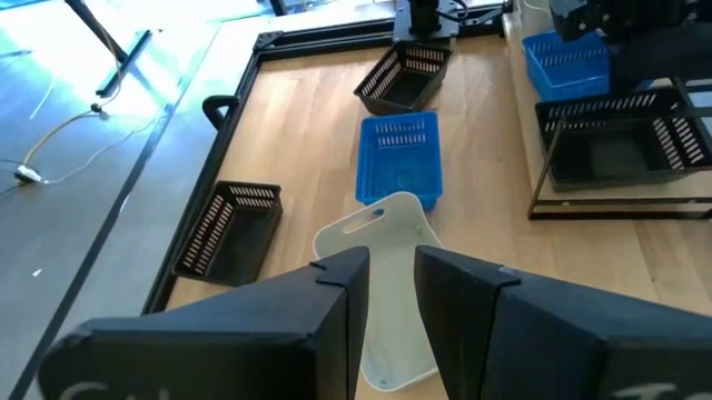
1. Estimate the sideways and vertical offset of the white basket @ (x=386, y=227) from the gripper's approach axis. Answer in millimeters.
right: 26 mm; down: 142 mm
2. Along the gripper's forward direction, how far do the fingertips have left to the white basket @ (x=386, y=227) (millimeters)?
356 mm
